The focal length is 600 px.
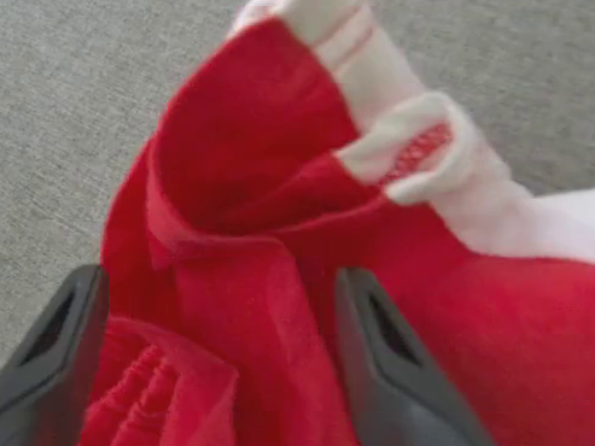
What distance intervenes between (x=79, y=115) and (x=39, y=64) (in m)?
0.033

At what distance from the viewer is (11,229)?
0.190 metres

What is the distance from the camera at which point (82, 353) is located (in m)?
0.088

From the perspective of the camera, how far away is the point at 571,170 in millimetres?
159

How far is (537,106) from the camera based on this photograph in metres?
0.170

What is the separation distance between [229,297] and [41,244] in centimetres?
8.8

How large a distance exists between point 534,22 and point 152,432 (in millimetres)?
156

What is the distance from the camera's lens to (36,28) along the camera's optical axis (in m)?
0.226

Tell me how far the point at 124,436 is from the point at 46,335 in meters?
0.061

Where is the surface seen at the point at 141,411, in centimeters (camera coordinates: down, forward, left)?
(4.6, 14.0, 3.8)

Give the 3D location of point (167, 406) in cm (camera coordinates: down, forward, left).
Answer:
(4.4, 13.8, 3.1)

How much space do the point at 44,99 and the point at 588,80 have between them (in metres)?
0.173

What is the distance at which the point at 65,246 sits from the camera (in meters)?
0.183

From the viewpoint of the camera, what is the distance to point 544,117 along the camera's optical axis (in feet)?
0.551

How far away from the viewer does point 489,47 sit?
0.182 meters

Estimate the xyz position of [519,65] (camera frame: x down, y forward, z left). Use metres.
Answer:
(-0.044, 0.177, -0.061)

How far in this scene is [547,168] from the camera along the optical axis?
0.161 meters
